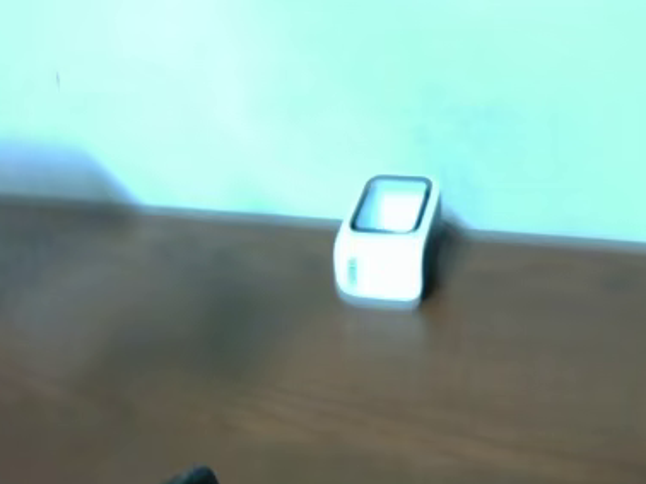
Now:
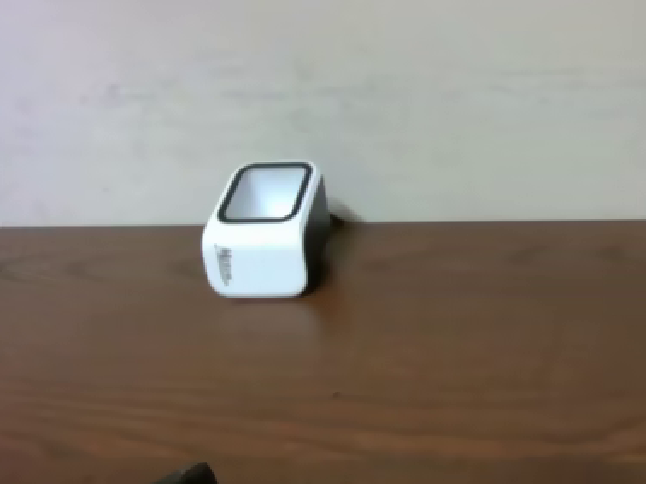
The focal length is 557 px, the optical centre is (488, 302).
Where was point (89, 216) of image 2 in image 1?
[231, 204]
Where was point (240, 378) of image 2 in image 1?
[364, 377]
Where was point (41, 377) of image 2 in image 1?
[204, 356]
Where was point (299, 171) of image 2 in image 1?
[421, 186]
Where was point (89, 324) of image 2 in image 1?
[238, 310]
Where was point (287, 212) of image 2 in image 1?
[410, 226]
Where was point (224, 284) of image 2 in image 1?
[350, 287]
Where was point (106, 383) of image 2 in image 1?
[255, 368]
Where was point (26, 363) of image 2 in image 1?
[191, 341]
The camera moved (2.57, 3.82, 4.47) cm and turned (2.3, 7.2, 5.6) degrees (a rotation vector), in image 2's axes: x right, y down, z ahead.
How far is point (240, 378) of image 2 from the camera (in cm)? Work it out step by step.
In image 1: (364, 377)
Lens distortion: small
With the camera's turn undone = (364, 377) rotated by (-2.3, -7.2, -5.6) degrees = (297, 419)
Shift in x = 297 − 240 = 57 px
Pixels from centre = 297 − 488 = -191 px
Depth = (focal length × move right − pixels from centre × move ahead) / shift = (557 × 2.57 − (-191) × 4.47) / 57 = (1431.49 − (-853.77)) / 57 = 2285.26 / 57 = 40.1 cm
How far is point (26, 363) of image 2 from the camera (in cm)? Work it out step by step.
In image 1: (191, 341)
Lens distortion: too large to triangulate
Depth by eye ≈ 41.4 cm
